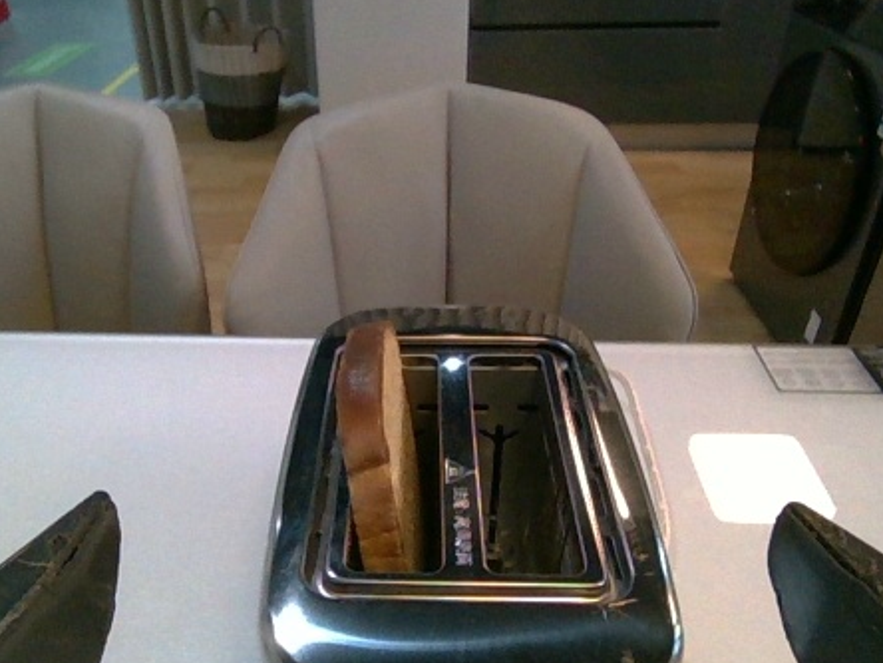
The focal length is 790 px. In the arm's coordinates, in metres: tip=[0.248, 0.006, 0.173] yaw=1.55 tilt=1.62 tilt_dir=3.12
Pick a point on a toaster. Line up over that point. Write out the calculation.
Toaster: at (470, 626)
Spot straight below the gripper: below the picture
Offset right in the picture ~ 0.019 m
Offset up in the picture ~ 0.118 m
Picture right, in the arm's axes = (cos(yaw), sin(yaw)) = (cos(1.55), sin(1.55)) = (0.021, 1.000)
Picture up, in the arm's axes = (-sin(yaw), cos(yaw)) = (-1.000, 0.021)
Move = offset right * picture right + offset up * picture up = 0.019 * (0.021, 1.000) + 0.118 * (-1.000, 0.021) = (-0.118, 0.021) m
New position = tip + move = (0.248, 0.006) + (-0.118, 0.021) = (0.130, 0.027) m
Distance to move = sqrt((-0.118)**2 + 0.021**2) = 0.120 m
Lined up before the move (within 0.02 m)? 0.120 >= 0.02, so no
